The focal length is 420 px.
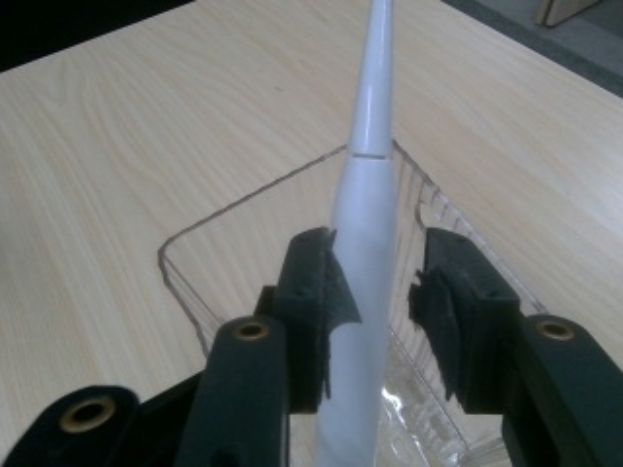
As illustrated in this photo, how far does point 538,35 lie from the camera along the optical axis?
1.491 metres

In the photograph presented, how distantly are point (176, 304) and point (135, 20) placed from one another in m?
0.373

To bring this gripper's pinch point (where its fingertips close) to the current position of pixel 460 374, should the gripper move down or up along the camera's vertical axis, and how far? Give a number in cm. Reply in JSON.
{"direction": "down", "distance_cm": 2.0}

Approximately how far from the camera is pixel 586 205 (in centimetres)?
26.5

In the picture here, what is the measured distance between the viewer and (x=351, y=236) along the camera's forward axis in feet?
0.288

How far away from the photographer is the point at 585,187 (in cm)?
27.3

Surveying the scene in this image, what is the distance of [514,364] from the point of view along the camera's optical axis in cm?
6.9

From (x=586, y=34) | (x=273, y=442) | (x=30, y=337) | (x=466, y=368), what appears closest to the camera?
(x=273, y=442)

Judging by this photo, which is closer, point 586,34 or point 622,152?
point 622,152

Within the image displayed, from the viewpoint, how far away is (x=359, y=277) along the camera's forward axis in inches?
3.46

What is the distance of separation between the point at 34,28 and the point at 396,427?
52.3cm

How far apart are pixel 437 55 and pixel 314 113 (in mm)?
130

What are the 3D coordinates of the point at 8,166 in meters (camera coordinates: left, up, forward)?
(0.226, 0.050, 0.330)

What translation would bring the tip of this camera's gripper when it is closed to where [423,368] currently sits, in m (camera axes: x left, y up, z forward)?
(-0.042, -0.063, 0.102)

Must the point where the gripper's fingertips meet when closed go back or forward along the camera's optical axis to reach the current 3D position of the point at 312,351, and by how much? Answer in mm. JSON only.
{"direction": "back", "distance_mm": 38}

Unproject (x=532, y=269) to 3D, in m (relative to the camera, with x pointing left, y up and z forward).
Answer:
(-0.131, -0.021, 0.243)

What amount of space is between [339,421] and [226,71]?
13.54 inches

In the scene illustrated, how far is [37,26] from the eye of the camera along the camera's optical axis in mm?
461

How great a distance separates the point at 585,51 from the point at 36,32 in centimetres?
162.5

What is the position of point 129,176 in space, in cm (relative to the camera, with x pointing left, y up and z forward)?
(13.0, 4.1, 31.2)

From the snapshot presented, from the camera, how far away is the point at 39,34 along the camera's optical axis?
465 millimetres

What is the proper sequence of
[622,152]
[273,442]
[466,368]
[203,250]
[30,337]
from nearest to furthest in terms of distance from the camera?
[273,442], [466,368], [203,250], [30,337], [622,152]

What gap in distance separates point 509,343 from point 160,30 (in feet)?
1.480

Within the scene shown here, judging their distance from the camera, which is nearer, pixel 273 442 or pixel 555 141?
pixel 273 442

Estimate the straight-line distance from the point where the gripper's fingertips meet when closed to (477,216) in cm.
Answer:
18.3

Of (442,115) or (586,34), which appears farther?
(586,34)

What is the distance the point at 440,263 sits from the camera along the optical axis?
0.089 meters
